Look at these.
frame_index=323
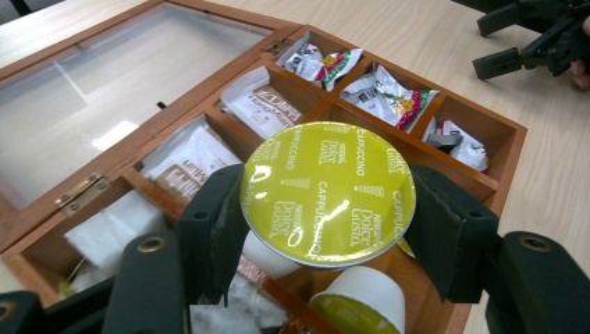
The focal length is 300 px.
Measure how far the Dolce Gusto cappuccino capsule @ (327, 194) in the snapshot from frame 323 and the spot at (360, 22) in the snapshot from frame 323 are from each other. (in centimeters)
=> 34
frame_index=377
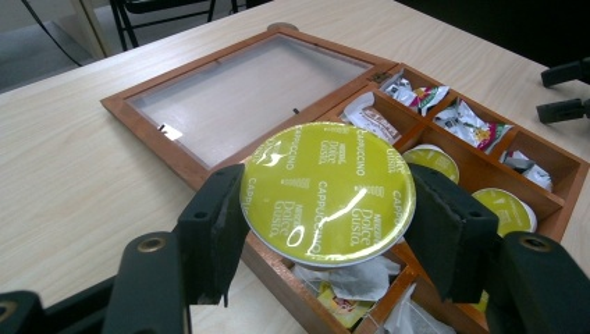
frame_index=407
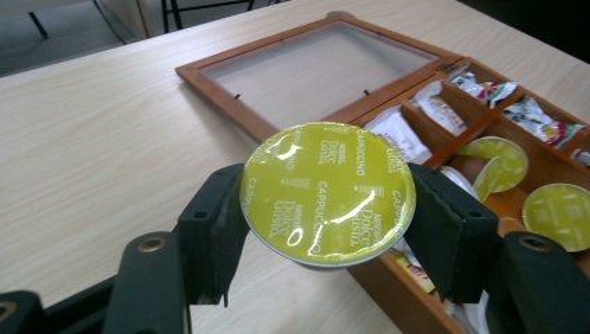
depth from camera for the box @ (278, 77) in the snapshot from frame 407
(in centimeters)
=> 35
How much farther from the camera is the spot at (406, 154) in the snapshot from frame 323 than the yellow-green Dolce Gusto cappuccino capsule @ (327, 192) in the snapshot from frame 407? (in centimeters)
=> 12
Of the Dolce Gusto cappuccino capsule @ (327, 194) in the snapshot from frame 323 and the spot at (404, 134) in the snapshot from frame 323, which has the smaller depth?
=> Dolce Gusto cappuccino capsule @ (327, 194) in the snapshot from frame 323
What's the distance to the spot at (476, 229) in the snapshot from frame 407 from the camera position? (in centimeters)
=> 7
